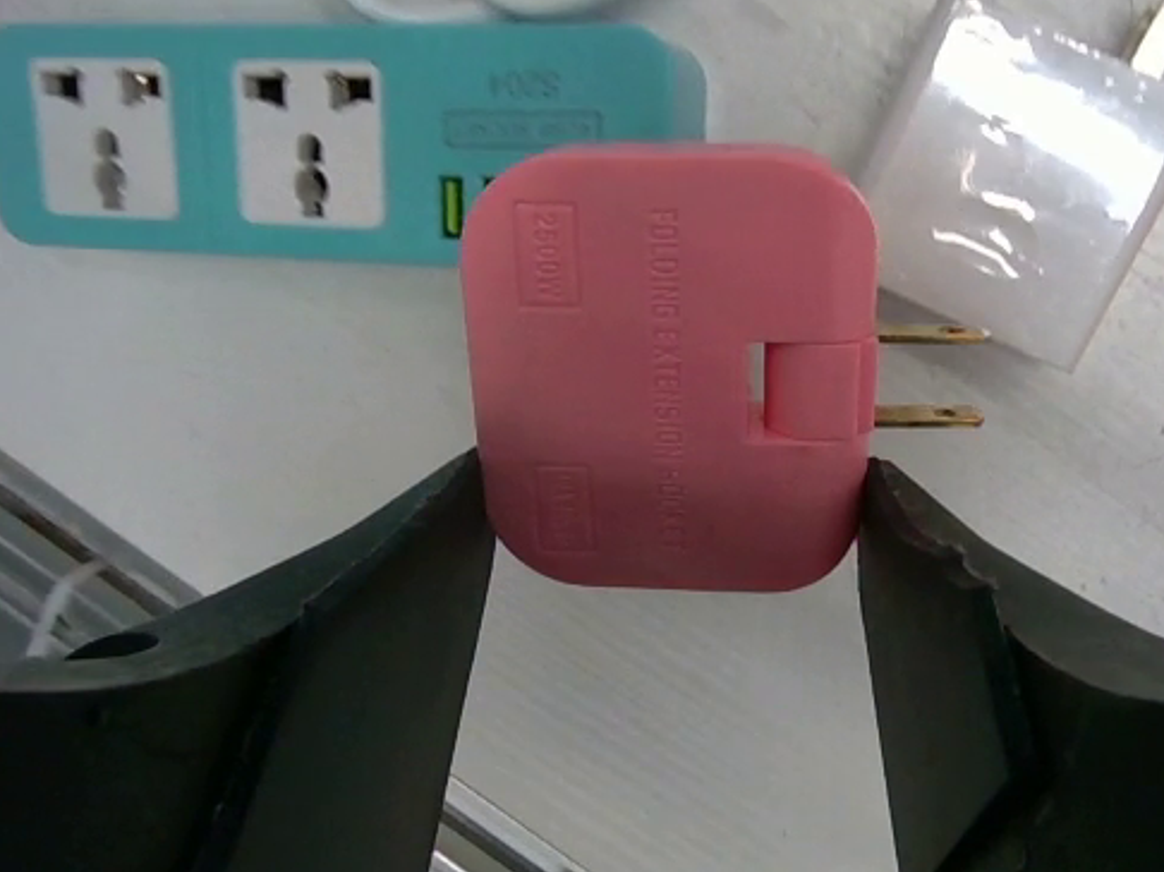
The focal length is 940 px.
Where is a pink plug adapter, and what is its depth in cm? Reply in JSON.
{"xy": [628, 274], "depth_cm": 12.7}
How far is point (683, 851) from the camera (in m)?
0.25
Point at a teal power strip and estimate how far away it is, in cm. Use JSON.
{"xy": [336, 142], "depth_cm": 19.5}
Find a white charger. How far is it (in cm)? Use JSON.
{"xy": [1033, 149], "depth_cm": 17.3}
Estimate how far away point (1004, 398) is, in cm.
21.1
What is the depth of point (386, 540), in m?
0.10
